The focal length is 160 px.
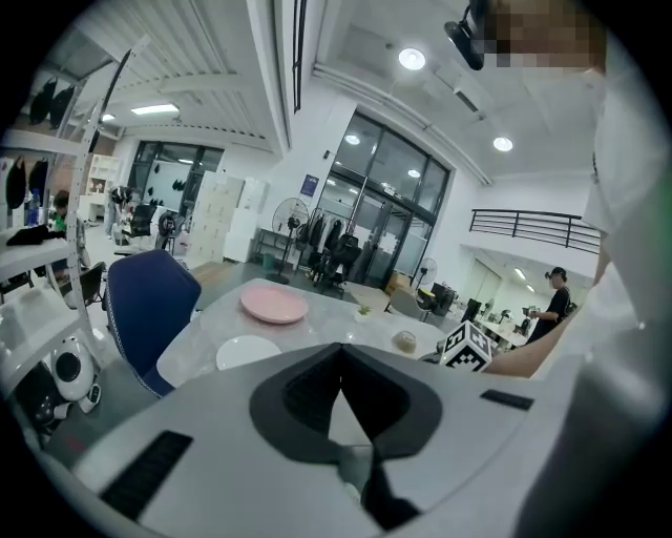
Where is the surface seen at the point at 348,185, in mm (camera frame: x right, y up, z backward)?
(229, 2070, -3697)

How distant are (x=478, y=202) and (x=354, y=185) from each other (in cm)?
446.1

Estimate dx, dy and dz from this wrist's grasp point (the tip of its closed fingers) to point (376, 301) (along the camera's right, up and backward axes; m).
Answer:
(0.839, -0.696, -3.370)

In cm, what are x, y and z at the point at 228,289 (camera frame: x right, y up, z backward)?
(-148.7, -29.1, -186.9)

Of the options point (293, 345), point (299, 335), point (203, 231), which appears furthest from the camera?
point (203, 231)

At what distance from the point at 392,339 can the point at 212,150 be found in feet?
16.449

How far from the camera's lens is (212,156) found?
2736 mm

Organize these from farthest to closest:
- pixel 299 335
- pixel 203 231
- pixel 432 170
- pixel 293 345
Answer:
pixel 432 170 > pixel 203 231 > pixel 299 335 > pixel 293 345

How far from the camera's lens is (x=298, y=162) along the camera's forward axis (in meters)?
3.078

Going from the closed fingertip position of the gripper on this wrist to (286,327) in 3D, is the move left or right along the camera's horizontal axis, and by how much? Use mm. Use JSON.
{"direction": "left", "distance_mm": 181}

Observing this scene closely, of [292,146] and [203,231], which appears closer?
[203,231]

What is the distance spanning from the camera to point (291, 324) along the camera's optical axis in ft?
1.681

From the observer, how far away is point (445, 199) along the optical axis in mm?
4165

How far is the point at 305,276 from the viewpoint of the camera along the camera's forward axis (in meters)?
3.365

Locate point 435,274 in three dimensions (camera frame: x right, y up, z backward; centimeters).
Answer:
(278.8, -19.9, -417.5)

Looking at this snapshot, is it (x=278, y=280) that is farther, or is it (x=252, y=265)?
(x=252, y=265)

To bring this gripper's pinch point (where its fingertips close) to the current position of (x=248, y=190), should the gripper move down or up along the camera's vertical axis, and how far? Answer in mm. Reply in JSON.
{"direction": "up", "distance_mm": 1574}

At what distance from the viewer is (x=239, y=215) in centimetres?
265.3

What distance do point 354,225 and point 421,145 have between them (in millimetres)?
3284

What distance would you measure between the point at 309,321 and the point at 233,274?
240.4cm

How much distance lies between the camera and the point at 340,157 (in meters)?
3.492

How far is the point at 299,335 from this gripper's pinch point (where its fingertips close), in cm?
41.7

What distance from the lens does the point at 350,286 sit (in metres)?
3.892

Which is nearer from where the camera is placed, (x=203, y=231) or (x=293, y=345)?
(x=293, y=345)

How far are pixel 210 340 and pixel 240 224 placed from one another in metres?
3.021

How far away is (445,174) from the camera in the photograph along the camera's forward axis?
4239 mm

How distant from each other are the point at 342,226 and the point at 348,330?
10.073 feet
